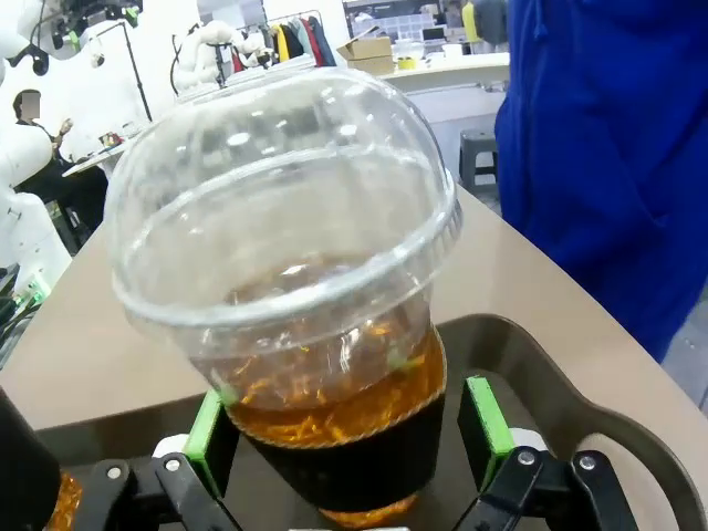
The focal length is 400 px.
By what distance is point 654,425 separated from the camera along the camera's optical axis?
0.549 ft

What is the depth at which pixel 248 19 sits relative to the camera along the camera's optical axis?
12.761 feet

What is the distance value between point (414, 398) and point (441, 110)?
189.65 inches

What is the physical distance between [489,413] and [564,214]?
13.80 inches

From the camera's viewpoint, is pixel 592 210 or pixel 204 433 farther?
pixel 592 210

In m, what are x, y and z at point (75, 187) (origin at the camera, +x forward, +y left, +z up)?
(2.345, 2.000, 0.637)

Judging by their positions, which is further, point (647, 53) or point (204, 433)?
point (647, 53)

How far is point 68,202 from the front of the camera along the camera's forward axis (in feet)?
7.89

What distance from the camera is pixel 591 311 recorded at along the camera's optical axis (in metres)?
0.26

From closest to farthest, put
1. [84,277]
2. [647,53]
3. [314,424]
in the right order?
[314,424], [647,53], [84,277]

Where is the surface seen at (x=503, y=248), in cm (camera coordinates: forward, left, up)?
(34.5, -13.4, 2.5)

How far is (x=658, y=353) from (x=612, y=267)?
165 millimetres

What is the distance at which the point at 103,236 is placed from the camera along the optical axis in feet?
2.01

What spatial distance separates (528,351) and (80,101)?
293.2 cm

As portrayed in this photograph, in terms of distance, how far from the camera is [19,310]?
669mm

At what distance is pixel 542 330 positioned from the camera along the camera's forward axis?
252 millimetres

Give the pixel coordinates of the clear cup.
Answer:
[300,309]

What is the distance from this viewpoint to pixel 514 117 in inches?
16.34
